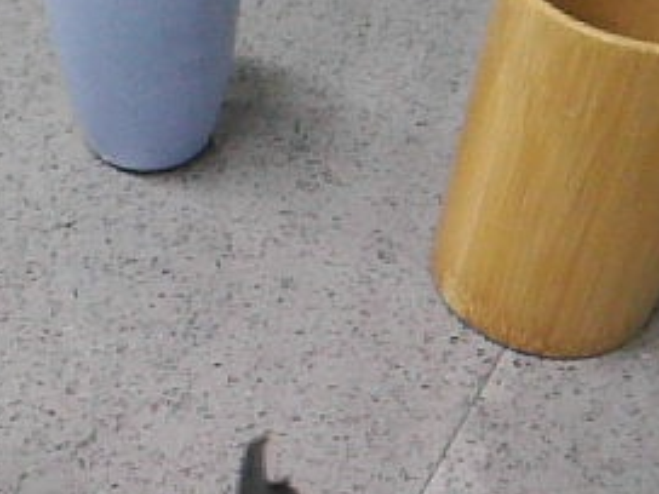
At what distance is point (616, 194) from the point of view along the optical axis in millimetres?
371

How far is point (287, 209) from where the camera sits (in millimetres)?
467

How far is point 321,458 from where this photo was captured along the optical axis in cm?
38.7

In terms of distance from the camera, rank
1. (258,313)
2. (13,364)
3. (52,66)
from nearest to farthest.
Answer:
(13,364)
(258,313)
(52,66)

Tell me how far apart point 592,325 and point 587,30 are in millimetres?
117

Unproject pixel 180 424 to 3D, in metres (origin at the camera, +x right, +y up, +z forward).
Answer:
(-0.049, -0.059, 0.390)

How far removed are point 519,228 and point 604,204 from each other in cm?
2.9

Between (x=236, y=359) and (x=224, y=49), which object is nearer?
(x=236, y=359)

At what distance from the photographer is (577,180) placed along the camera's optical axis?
0.37m

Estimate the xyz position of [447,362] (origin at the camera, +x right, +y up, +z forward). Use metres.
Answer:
(0.040, -0.040, 0.420)

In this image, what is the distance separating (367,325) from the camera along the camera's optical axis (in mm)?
429

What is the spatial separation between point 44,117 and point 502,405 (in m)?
0.22

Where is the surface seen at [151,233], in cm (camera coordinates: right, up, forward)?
(-6.8, 0.5, 45.1)

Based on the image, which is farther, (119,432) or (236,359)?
(236,359)

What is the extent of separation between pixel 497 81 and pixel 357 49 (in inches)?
7.20

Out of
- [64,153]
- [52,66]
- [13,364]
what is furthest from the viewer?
[52,66]

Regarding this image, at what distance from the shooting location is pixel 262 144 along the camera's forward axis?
0.49 metres

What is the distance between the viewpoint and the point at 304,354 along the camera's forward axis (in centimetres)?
41.6

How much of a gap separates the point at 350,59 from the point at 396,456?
0.699ft

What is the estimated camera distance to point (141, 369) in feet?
1.33

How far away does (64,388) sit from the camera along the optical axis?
1.299 ft

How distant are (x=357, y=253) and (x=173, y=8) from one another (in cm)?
11.5

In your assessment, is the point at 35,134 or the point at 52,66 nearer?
the point at 35,134
